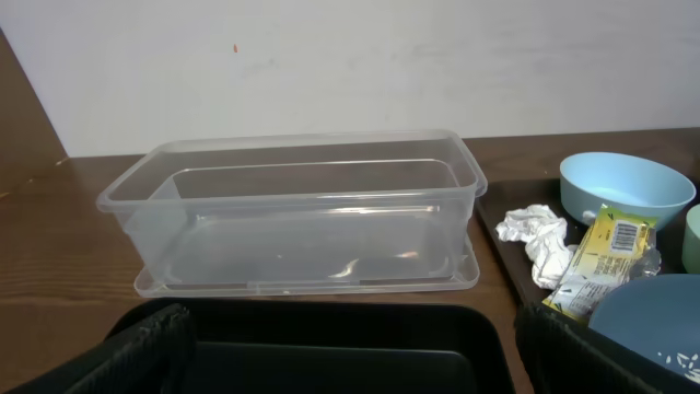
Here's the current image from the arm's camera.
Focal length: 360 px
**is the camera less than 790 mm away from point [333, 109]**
Yes

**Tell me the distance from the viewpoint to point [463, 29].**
528 mm

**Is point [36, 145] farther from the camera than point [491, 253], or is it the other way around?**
Point [36, 145]

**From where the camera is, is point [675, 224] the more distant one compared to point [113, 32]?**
No

